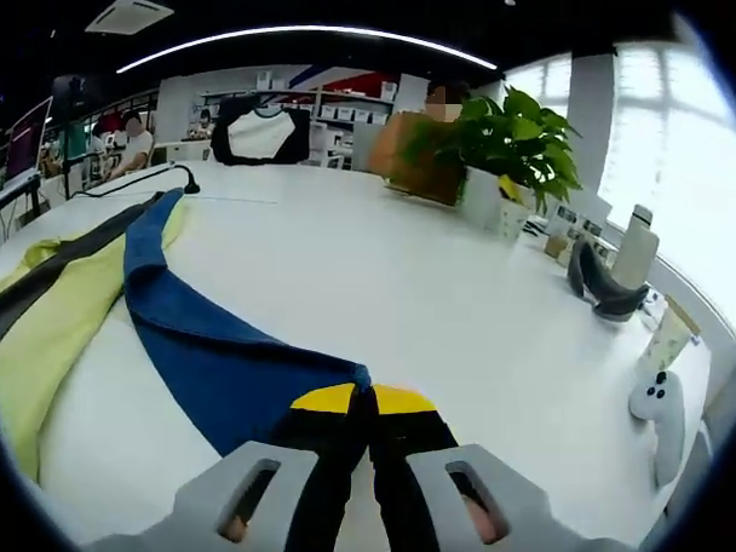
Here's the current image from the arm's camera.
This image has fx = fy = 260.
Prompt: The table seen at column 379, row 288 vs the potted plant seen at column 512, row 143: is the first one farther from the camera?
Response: no

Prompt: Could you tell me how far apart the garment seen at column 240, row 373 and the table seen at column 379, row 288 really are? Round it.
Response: Going straight from the garment seen at column 240, row 373 to the table seen at column 379, row 288 covers 0.15 m.

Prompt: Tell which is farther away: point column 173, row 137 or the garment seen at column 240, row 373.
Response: Of the two, point column 173, row 137 and the garment seen at column 240, row 373, the farther is point column 173, row 137.

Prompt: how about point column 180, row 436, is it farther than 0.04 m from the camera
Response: yes

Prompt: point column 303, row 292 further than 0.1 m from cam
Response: yes

